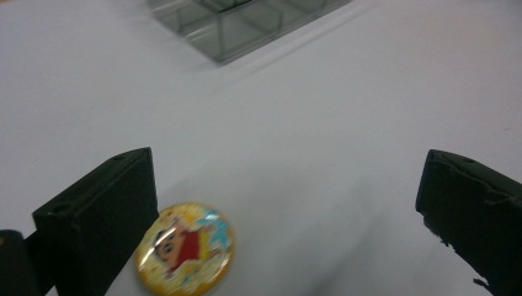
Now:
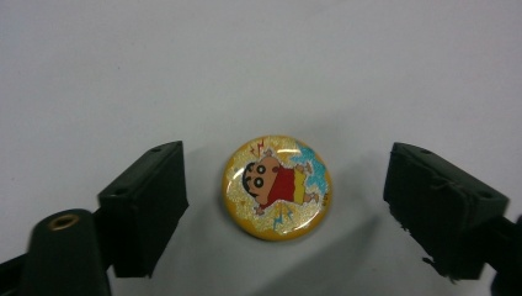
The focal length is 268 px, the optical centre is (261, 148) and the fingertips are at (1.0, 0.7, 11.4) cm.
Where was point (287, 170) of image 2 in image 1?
[193, 232]
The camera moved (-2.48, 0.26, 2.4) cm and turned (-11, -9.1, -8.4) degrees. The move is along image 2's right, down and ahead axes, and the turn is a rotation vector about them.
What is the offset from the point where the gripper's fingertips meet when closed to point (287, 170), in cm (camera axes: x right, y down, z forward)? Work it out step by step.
Match in image 1: (193, 232)
Lens distortion: small
Without the rotation = (193, 232) rotated by (11, 9.1, 8.4) degrees = (231, 170)
Shift in x = 231 - 287 = -56 px
Pixels from centre = 231 - 261 = -30 px
Depth = (focal length * move right - pixels from centre * move ahead) / shift = (268 * (-2.48) - (-30) * 2.4) / (-56) = (-664.64 - (-72)) / (-56) = -592.64 / (-56) = 10.6 cm
Right of the camera = (x - centre x) * depth / focal length = (287 - 261) * 10.6 / 268 = 1.0 cm
Down from the camera = (y - centre y) * depth / focal length = (170 - 148) * 10.6 / 268 = 0.9 cm
From the fingertips = (right, down, depth) - fingertips = (1.0, 0.9, 10.6) - (1.0, 0.7, 11.4) = (0.0, 0.2, -0.8) cm
Would the fingertips close on that exact spot? yes
